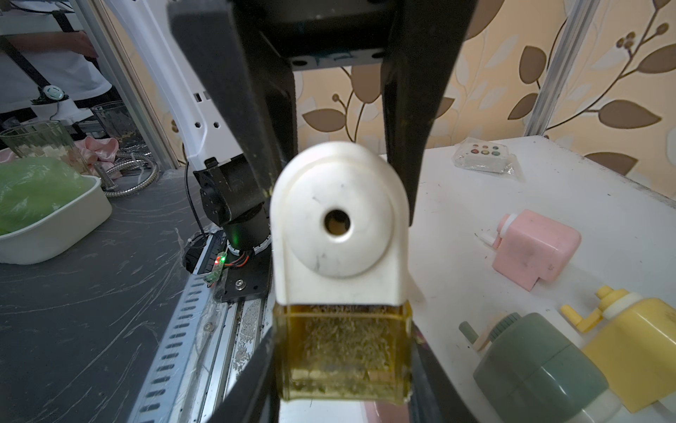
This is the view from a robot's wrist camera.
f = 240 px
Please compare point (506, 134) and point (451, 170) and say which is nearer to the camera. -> point (451, 170)
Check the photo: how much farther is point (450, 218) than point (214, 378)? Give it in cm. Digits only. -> 17.2
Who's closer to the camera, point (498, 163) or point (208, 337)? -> point (208, 337)
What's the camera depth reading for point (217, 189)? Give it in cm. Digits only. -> 29.0
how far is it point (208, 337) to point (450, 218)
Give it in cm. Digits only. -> 39.9
